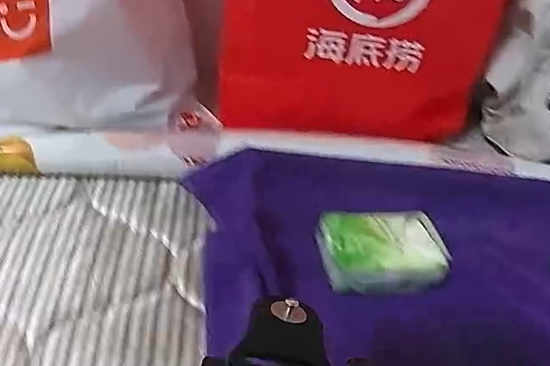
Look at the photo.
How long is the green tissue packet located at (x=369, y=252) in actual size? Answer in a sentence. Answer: At full length, the green tissue packet located at (x=369, y=252) measures close to 8.2 cm.
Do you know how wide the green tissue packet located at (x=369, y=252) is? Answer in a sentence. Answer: The width of the green tissue packet located at (x=369, y=252) is 5.2 cm.
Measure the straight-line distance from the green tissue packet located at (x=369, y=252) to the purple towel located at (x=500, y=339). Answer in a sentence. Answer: The Euclidean distance from the green tissue packet located at (x=369, y=252) to the purple towel located at (x=500, y=339) measures 10.5 cm.
